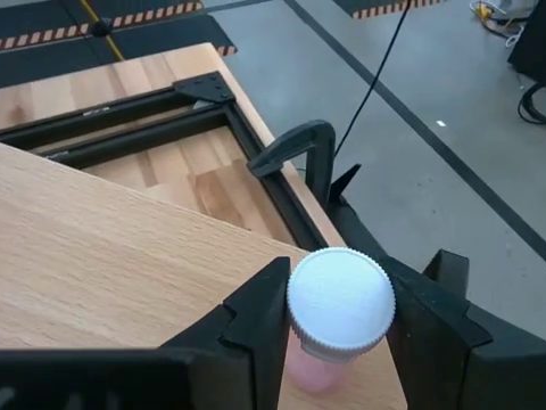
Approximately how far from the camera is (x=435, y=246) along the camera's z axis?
1.266 metres

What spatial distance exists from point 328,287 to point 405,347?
2.2 centimetres

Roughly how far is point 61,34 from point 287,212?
7.484 ft

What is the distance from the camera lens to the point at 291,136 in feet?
1.189

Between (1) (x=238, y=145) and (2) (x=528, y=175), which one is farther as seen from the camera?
(2) (x=528, y=175)

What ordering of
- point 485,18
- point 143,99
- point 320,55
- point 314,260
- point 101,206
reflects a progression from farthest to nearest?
point 485,18
point 320,55
point 143,99
point 101,206
point 314,260

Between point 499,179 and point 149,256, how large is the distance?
1.611 metres

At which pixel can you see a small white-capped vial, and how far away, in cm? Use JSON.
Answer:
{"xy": [339, 298], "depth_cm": 8.7}

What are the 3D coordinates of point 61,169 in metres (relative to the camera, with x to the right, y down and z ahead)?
(-0.111, -0.019, 0.206)

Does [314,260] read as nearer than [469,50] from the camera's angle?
Yes

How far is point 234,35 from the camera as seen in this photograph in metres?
2.118

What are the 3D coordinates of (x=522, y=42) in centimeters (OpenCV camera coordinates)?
(127.4, -82.8, 177.8)

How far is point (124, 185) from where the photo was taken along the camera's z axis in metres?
0.395

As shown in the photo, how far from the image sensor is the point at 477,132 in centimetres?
160.4

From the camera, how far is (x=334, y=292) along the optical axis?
0.290 ft

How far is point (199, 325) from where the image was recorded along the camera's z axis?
6.7 cm

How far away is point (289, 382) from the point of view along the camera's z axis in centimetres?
13.8

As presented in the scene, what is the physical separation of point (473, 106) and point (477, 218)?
0.683 meters
